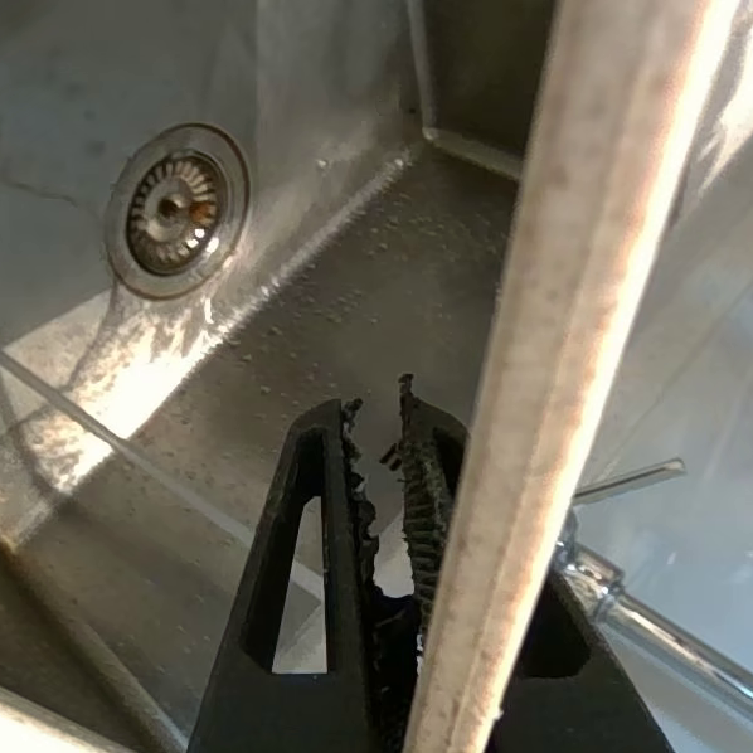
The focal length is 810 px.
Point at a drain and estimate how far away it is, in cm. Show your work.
Location: (175, 218)
Edges: (149, 296), (205, 126)
Span in the image = √((205 - 149)² + (296 - 126)²) = 179 px
Physical span ≈ 11.6 cm
Distance = focal length · physical span / span in the image = 810 · 11.6 / 179 = 52.5 cm
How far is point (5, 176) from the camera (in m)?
0.44
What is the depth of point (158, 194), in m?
0.52
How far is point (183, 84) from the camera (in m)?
0.49
